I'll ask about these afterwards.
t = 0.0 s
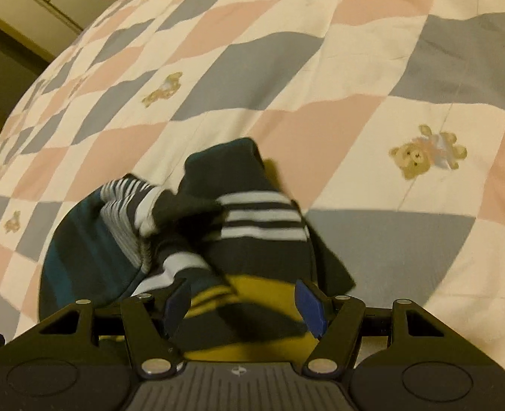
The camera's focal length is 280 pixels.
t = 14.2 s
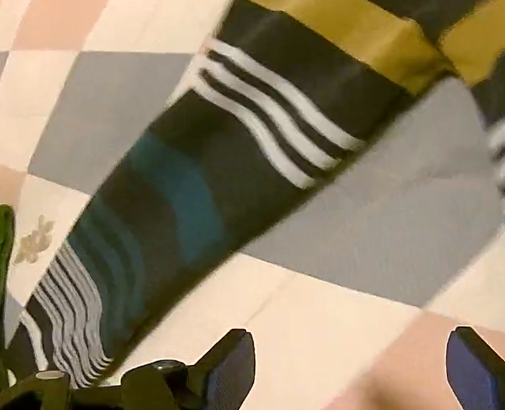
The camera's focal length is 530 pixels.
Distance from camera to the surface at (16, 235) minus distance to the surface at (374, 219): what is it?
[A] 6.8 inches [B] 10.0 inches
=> [B]
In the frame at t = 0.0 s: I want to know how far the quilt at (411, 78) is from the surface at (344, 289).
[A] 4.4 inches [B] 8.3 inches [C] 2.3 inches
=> [B]
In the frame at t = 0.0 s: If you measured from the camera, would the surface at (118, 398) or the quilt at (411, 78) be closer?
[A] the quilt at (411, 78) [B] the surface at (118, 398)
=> [B]
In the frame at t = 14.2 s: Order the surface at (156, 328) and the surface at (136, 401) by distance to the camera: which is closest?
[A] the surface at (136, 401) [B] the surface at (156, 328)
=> [A]
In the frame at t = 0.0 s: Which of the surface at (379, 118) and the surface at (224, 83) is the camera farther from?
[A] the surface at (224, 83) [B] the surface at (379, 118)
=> [A]
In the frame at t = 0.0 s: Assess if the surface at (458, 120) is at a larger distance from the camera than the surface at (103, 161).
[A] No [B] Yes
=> [A]
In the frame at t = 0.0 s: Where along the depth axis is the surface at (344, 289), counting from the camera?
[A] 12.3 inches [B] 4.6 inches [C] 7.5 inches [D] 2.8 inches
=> [C]
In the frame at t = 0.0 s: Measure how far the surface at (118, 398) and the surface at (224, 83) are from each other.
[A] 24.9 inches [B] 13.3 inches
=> [B]
